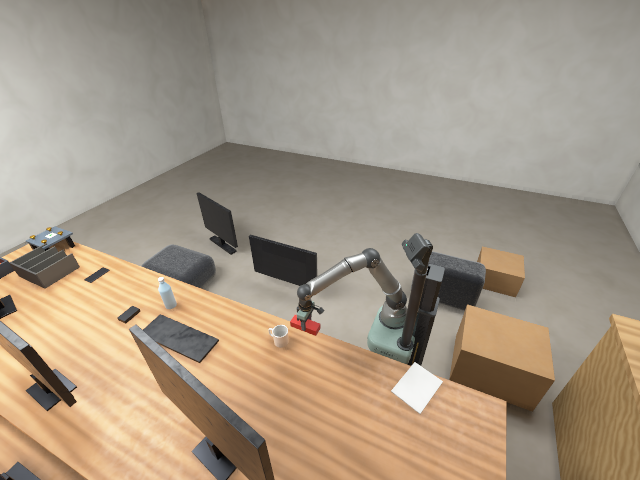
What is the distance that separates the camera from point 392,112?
5087 millimetres

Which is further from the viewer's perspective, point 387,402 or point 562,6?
point 562,6

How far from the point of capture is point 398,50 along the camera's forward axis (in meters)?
4.61

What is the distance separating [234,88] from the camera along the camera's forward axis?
6043 mm

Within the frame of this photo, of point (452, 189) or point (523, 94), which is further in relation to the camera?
point (452, 189)

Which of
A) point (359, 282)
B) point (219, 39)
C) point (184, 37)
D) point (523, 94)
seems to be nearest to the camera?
point (359, 282)

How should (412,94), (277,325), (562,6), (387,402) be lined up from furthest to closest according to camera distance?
1. (412,94)
2. (562,6)
3. (277,325)
4. (387,402)

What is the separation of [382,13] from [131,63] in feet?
11.67

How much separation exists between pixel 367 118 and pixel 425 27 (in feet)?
4.69

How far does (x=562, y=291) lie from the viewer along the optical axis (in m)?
3.18

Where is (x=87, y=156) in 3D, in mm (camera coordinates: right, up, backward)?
(-3106, 1115, -4381)

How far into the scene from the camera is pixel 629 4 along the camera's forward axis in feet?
11.41

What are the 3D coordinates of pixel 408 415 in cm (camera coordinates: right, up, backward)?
(40.8, -81.0, -151.4)

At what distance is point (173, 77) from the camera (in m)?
5.29

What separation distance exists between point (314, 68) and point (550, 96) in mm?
3326

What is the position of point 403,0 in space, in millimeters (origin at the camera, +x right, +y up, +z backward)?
(1089, 3123, -4278)

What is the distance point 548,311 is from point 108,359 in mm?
3435

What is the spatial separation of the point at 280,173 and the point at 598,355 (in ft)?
15.14

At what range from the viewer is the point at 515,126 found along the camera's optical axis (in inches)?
177.18

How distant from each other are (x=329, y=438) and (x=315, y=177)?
14.249 ft

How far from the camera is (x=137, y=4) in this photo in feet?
14.78

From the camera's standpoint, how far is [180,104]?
5.54 metres

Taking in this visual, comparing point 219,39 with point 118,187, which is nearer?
point 118,187
